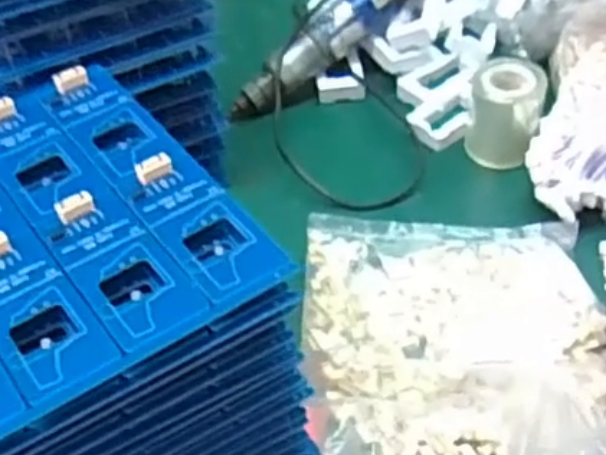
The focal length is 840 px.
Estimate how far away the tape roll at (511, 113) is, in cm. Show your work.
Edges: (516, 57), (494, 170)
Actual size ≈ 9.1 cm
Size in the image = √((516 - 494)² + (170 - 57)²) = 115 px
Distance from the camera = focal length · actual size / size in the image = 840 · 9.1 / 115 = 66.5 cm
